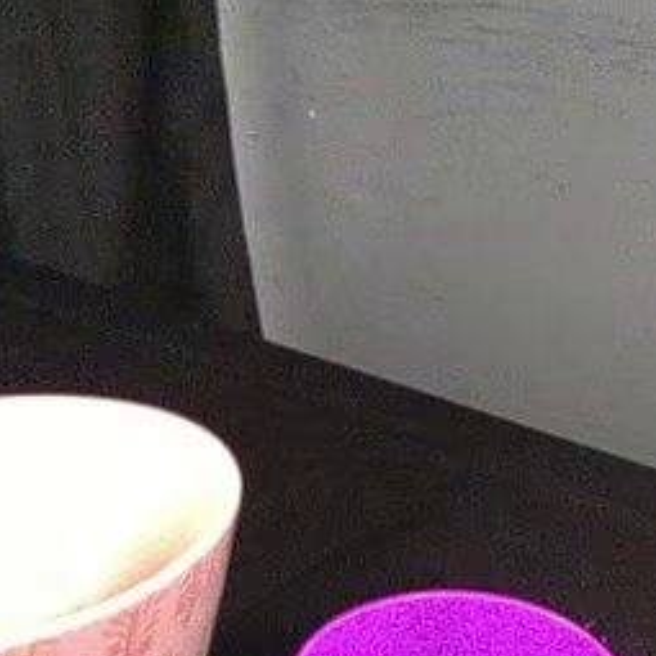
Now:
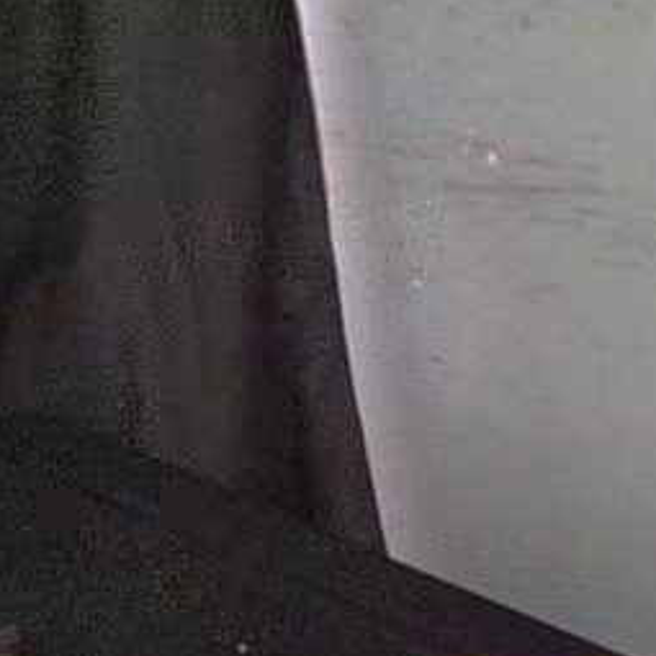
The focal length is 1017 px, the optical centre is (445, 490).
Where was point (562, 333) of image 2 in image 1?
[458, 161]
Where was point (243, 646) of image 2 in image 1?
hidden
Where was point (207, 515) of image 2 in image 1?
[83, 303]
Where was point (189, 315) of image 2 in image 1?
[64, 129]
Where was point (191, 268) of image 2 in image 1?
[68, 78]
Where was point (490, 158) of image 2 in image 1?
out of view
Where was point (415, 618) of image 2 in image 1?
[305, 387]
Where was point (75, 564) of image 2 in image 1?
out of view
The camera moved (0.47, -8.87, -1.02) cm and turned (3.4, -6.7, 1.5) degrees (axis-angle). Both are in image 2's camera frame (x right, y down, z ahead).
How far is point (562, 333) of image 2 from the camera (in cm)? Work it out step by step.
In image 1: (458, 161)
Lens distortion: small
With the camera's turn undone = (458, 161) rotated by (-3.4, 6.7, -1.5) degrees = (569, 222)
Shift in y = 222 - 333 = -111 px
Pixels from centre = 222 - 490 = -268 px
Depth = (focal length × move down - pixels from centre × move ahead) / shift = (1017 × (-8.87) - (-268) × (-1.02)) / (-111) = (-9020.79 - 273.36) / (-111) = -9294.15 / (-111) = 83.7 cm
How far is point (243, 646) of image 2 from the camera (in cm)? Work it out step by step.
In image 1: hidden, so can't triangulate
Estimated depth ≈ 52.2 cm
